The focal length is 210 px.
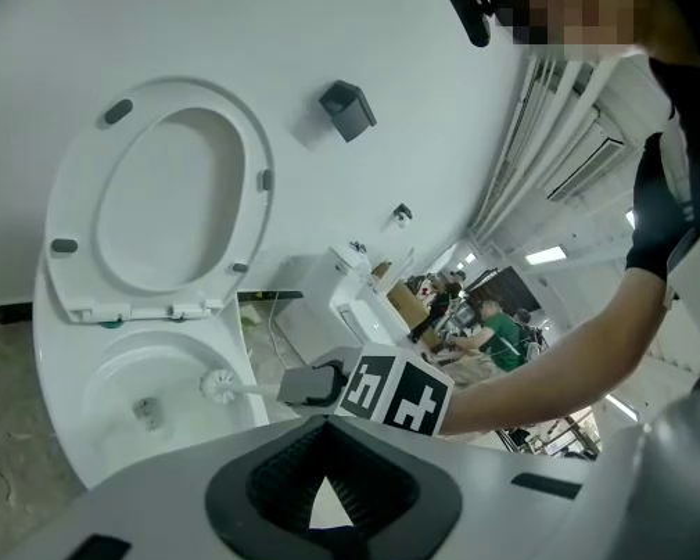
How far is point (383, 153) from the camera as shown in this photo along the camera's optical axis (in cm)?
103.4

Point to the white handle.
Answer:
[262, 390]

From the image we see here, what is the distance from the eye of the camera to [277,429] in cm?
7.8

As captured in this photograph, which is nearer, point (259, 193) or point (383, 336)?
point (259, 193)

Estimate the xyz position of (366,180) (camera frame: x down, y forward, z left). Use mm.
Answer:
(-544, 1130, -98)

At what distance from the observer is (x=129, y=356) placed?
0.269 meters

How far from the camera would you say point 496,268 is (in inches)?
194.46

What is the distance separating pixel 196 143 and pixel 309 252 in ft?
3.406

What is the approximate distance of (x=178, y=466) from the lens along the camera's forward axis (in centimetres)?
3.9

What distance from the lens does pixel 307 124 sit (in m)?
0.643

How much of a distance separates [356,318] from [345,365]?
85.1 cm

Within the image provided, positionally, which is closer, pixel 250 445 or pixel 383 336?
pixel 250 445

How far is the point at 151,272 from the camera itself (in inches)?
11.07

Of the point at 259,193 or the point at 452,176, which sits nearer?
the point at 259,193

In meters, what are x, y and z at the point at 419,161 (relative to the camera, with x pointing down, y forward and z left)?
(-0.787, 1.323, -0.465)

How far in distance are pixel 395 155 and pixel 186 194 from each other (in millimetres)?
1126

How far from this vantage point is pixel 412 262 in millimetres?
2217

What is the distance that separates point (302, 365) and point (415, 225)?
5.831 feet
